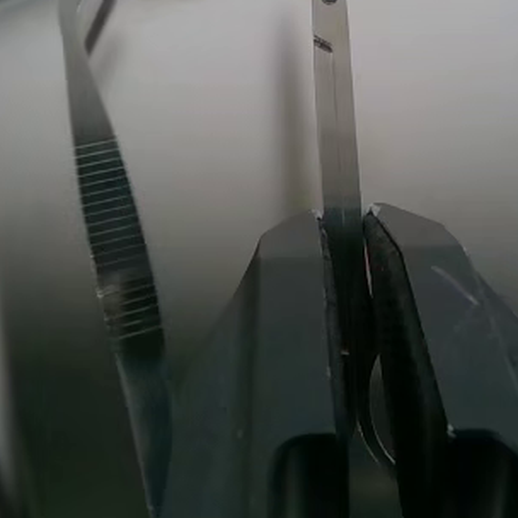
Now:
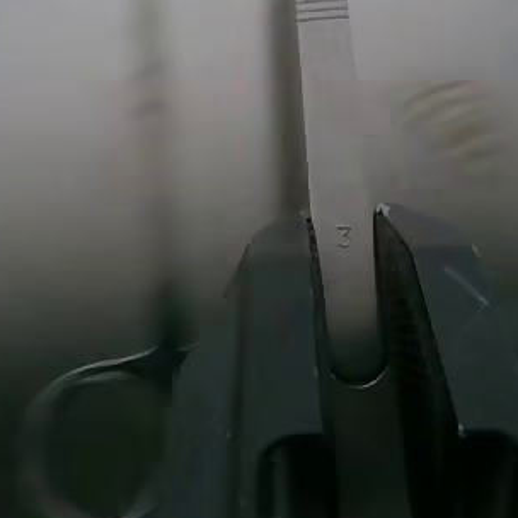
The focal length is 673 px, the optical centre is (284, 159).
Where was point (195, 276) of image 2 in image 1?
hidden
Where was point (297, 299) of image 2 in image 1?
on the gripper
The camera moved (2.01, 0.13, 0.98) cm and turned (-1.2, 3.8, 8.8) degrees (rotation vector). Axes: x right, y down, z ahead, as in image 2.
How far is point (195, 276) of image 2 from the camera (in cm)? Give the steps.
Match in image 1: hidden, so can't triangulate
Depth ≈ 11.7 cm
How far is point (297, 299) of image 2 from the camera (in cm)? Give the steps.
Match in image 1: it moves with the camera, so can't triangulate
Depth ≈ 7.0 cm
